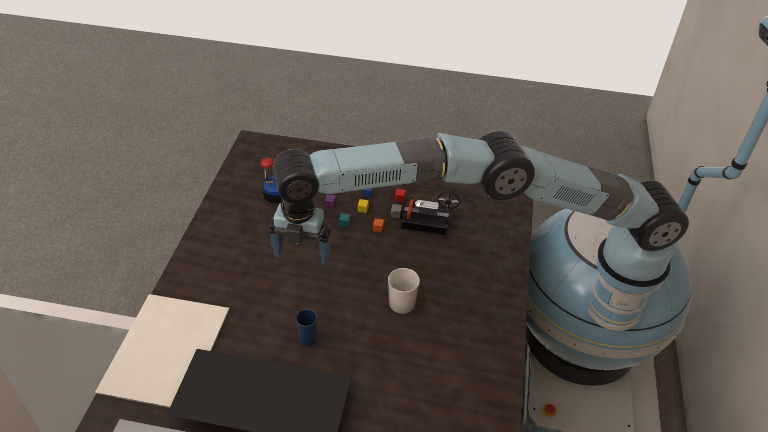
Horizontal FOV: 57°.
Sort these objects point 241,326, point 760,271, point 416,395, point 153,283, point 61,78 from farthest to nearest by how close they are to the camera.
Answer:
point 61,78
point 153,283
point 760,271
point 241,326
point 416,395

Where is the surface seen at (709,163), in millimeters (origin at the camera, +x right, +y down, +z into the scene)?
(1218, -196, 2640)

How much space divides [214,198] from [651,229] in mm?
1234

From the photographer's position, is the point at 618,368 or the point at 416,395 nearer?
the point at 416,395

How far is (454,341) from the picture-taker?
177.7 centimetres

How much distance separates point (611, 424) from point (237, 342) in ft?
4.03

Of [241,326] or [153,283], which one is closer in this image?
[241,326]

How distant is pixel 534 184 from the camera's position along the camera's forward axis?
1.51 meters

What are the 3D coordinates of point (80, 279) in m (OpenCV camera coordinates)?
(-1.227, 0.257, 2.853)

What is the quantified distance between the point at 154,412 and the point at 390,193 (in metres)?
0.93

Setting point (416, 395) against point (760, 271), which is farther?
point (760, 271)

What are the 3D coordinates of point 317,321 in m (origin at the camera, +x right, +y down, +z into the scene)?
(-0.170, 0.270, 1.809)

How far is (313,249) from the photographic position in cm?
198.8

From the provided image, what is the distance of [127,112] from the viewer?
3.66 meters

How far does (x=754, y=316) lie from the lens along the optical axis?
2047mm

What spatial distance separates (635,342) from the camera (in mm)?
2035

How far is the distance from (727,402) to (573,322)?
565mm

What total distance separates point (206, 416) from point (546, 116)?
2.69m

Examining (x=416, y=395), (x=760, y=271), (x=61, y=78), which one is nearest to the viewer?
(x=416, y=395)

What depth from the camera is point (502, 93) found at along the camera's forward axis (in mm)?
3878

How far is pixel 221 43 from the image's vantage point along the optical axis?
4.17 m

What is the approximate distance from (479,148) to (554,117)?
241.4 centimetres

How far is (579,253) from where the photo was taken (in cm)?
204.5
